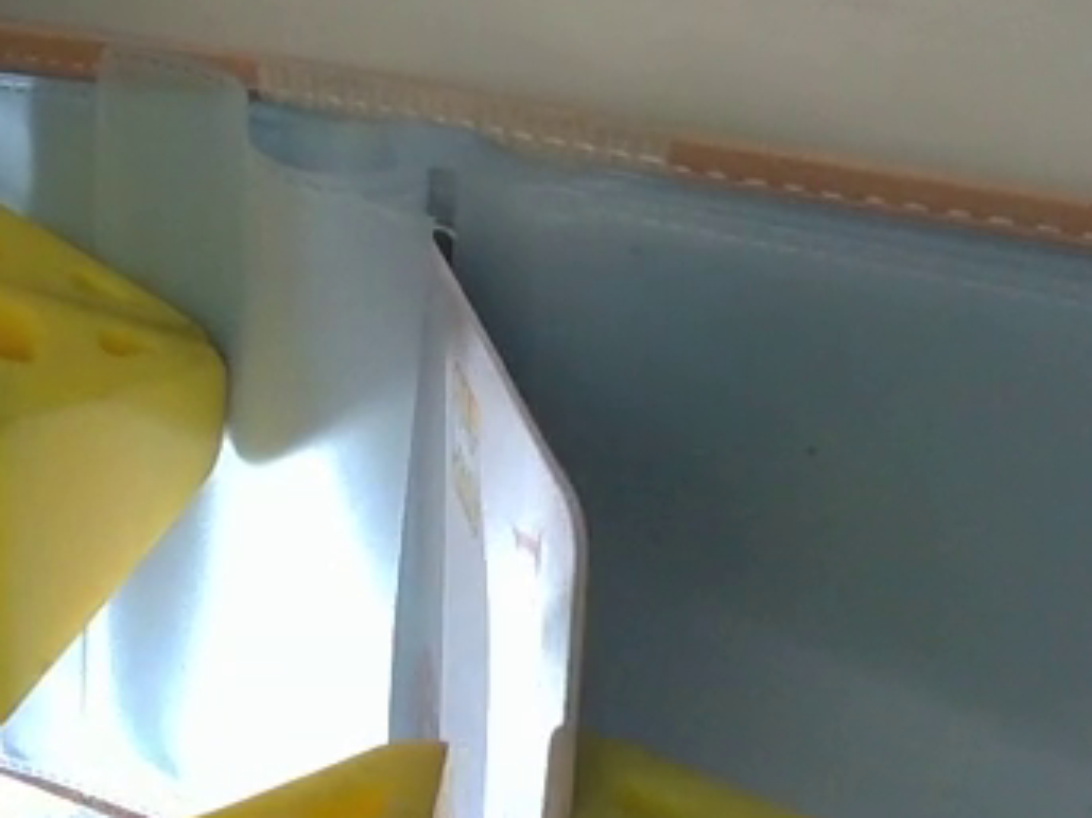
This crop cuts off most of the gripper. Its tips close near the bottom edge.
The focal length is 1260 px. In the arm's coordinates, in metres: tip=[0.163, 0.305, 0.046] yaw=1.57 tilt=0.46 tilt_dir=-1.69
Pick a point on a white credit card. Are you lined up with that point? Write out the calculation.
White credit card: pixel (498, 552)
Going straight down, the gripper lands at: (643, 597)
Offset right in the picture ≈ -0.008 m
Offset up in the picture ≈ 0.011 m
Picture right, in the arm's axes = (cos(yaw), sin(yaw)) = (cos(1.57), sin(1.57)) = (0.001, 1.000)
Picture up, in the arm's axes = (-sin(yaw), cos(yaw)) = (-1.000, 0.001)
Move = offset right × picture right + offset up × picture up = -0.008 × (0.001, 1.000) + 0.011 × (-1.000, 0.001) = (-0.011, -0.008) m
New position = tip + move = (0.163, 0.305) + (-0.011, -0.008) = (0.152, 0.297) m
Distance to move = √((-0.011)² + (-0.008)²) = 0.014 m
Lined up (within 0.02 m)? 0.014 < 0.02, so yes
